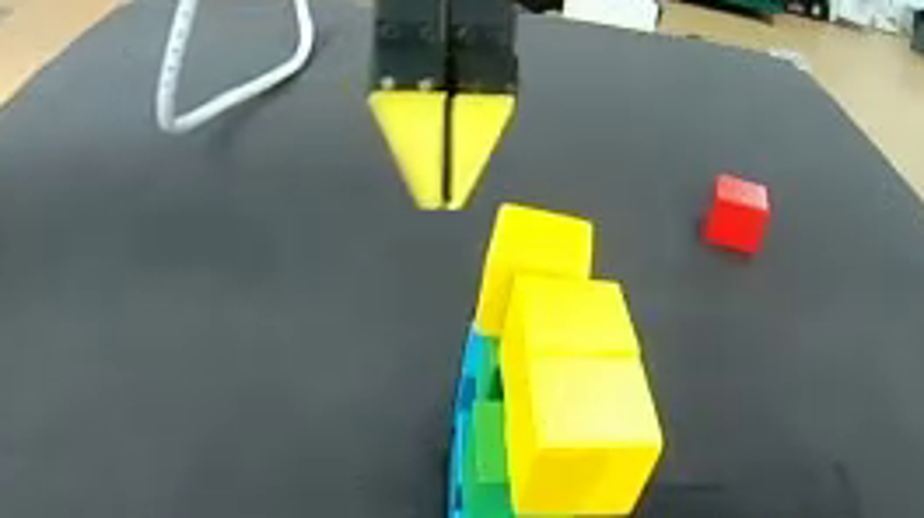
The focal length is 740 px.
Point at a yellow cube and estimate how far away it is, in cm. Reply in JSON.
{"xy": [575, 411], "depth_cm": 16.6}
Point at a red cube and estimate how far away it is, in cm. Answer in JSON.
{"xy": [740, 201], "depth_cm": 37.6}
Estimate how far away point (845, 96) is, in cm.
285.0
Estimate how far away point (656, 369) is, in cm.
31.0
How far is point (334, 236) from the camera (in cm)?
36.0
